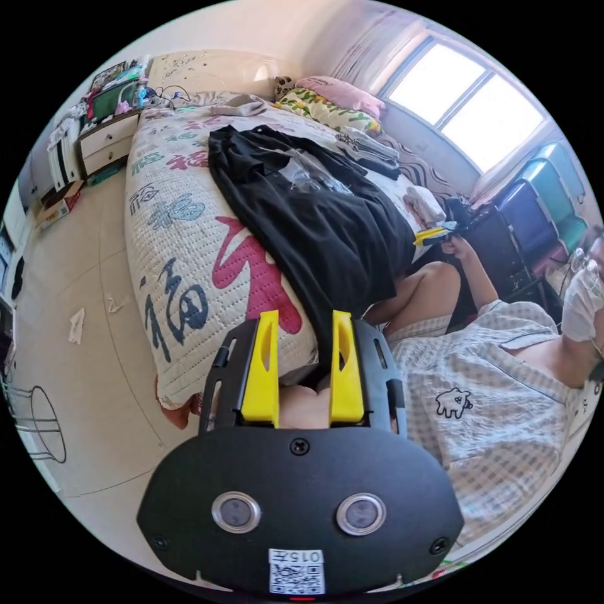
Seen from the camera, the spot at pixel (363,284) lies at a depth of 29.3 cm.
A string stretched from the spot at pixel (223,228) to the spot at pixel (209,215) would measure 3.6 cm.
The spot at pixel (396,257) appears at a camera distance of 40.2 cm.
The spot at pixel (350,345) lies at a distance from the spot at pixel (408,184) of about 132.5 cm.
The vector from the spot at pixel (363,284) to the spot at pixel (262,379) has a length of 26.0 cm.
